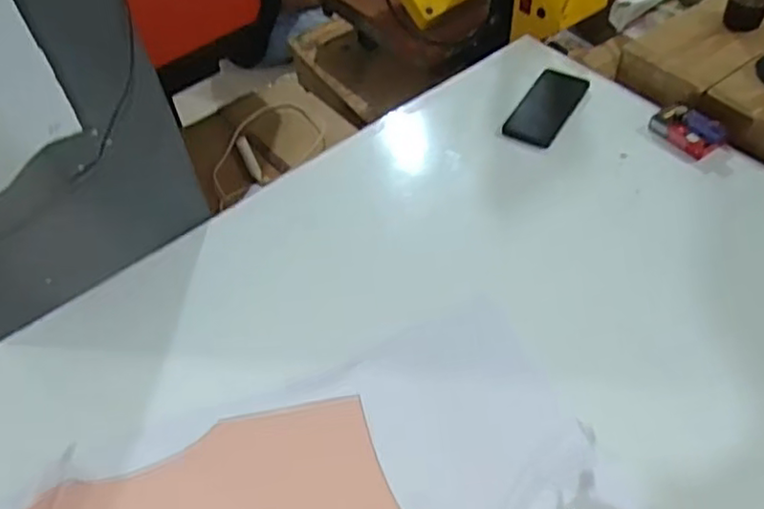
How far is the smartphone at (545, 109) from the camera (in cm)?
97.2
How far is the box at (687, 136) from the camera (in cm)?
91.3
